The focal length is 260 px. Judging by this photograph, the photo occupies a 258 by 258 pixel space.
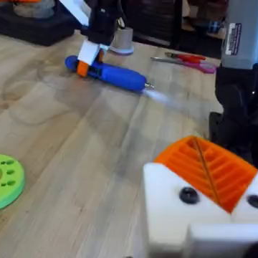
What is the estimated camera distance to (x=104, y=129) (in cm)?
47.7

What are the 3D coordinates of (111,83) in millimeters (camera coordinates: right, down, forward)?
(-42, -108, 624)

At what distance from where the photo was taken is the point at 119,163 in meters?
0.409

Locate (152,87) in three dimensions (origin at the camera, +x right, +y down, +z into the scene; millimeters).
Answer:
(58, -102, 645)

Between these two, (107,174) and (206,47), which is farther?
(206,47)

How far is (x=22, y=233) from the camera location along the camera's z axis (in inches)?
11.63

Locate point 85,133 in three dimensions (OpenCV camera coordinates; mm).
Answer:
(-76, 8, 459)

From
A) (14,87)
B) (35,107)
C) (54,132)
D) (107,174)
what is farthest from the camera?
(14,87)

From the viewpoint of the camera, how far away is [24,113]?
48.3cm

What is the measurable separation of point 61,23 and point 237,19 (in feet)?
1.879

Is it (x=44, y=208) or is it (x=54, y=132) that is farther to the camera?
(x=54, y=132)

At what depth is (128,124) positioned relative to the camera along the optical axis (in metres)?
0.499

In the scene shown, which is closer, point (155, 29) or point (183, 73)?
point (183, 73)

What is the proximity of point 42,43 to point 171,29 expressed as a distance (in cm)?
119.6

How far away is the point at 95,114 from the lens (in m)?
0.514

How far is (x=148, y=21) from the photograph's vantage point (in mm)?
1780

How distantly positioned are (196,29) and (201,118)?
1.473 metres

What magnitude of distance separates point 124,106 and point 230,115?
0.219m

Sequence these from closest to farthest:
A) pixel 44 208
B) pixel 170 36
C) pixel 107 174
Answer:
1. pixel 44 208
2. pixel 107 174
3. pixel 170 36

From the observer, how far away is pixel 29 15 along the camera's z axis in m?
0.764

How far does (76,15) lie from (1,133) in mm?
291

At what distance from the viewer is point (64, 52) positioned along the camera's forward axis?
75.0cm

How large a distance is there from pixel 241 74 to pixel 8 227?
376 mm
